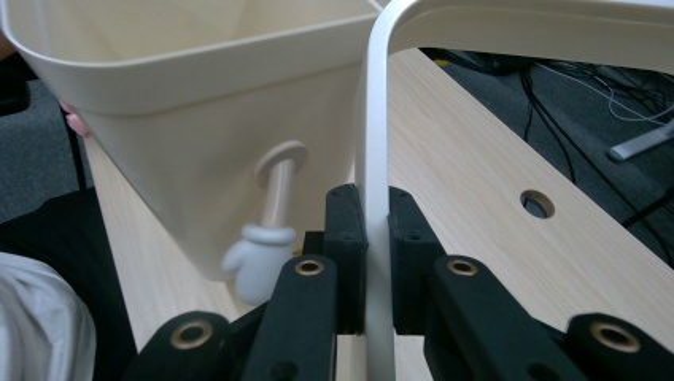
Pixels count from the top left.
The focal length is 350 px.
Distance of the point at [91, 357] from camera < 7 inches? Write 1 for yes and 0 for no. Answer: 0
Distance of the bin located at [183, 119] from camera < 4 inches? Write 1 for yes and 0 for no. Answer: 0
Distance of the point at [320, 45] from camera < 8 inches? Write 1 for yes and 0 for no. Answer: 1
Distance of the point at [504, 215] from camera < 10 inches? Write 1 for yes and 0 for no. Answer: 0
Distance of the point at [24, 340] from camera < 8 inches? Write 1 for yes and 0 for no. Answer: 0
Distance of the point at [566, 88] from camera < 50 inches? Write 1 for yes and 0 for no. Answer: 0
